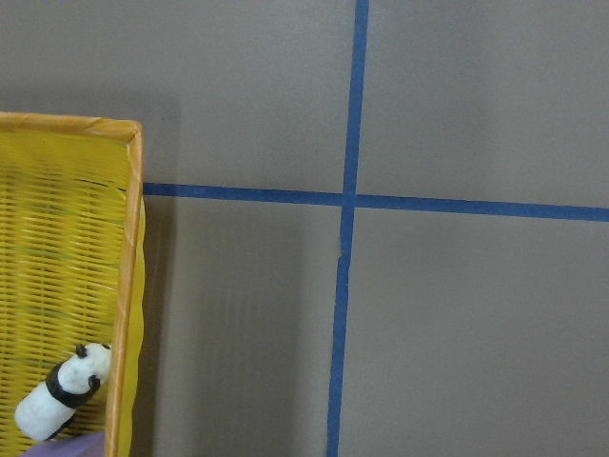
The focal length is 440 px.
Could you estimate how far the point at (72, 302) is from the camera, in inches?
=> About 13.9 inches
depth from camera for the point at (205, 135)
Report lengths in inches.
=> About 13.9 inches
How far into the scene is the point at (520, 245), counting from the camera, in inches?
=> About 13.1 inches
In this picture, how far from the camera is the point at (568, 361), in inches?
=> About 12.9 inches
